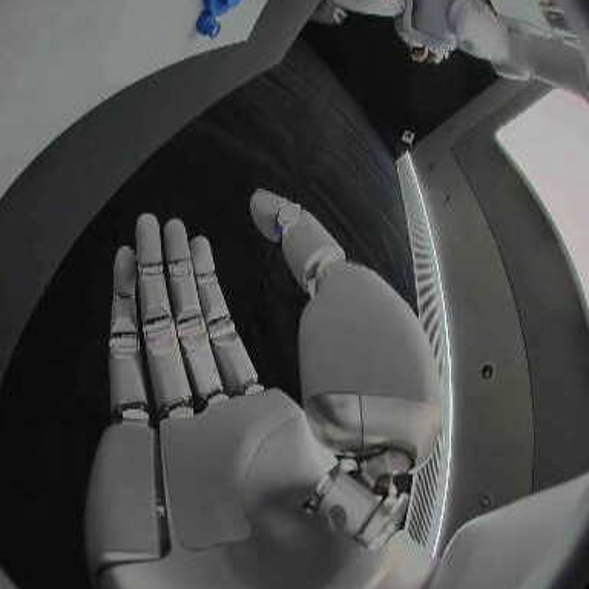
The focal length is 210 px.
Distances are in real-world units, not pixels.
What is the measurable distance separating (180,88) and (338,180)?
3.644 feet

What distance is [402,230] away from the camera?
1722 millimetres

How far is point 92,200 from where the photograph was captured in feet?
0.466

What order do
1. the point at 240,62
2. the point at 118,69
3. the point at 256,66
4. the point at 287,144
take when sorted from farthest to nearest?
the point at 287,144
the point at 256,66
the point at 240,62
the point at 118,69

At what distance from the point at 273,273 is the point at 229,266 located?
0.158 metres

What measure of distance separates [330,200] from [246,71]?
0.755m

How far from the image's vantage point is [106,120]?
0.325 feet

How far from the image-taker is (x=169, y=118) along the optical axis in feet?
0.671

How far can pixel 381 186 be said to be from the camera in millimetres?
1653

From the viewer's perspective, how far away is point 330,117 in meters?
1.399

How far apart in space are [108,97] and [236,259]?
516 millimetres

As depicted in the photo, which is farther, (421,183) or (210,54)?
(421,183)

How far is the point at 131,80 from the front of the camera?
9.5 cm

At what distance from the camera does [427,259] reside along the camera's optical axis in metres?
1.576

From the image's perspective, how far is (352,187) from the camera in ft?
4.107

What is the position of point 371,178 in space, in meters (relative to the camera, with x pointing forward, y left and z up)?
(1.560, -0.673, 0.760)

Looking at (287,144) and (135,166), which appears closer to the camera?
(135,166)

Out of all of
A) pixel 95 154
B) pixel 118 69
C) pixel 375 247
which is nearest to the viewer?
pixel 118 69

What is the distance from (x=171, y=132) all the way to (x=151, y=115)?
0.279ft

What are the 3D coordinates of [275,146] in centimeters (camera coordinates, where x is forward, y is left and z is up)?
(86.0, 7.8, 55.9)

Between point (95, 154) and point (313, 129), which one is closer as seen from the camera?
point (95, 154)

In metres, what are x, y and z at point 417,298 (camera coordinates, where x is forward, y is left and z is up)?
(1.523, -1.005, -0.041)

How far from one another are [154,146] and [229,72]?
0.629 feet
